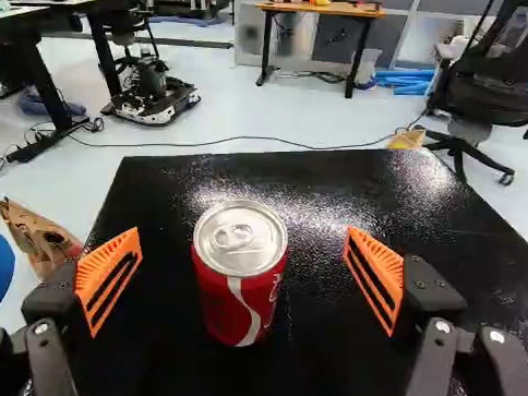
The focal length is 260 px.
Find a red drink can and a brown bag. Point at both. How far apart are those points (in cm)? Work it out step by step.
Red drink can: at (240, 237), depth ≈ 15.0 cm
Brown bag: at (48, 243), depth ≈ 83.4 cm
Difference across the image ≈ 64.1 cm
Depth difference = 83.4 - 15.0 = 68.4 cm
Straight-line distance = sqrt(difference across the image^2 + depth difference^2) = sqrt(64.1^2 + 68.4^2) = 93.7 cm
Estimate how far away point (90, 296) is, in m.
0.124
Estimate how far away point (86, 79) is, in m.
2.739
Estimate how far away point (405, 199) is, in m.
0.320
